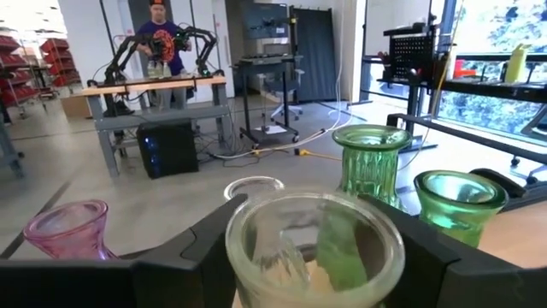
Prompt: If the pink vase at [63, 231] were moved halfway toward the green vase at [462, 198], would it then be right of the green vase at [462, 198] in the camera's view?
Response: no

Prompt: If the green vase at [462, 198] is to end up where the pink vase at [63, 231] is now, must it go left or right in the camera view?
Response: left

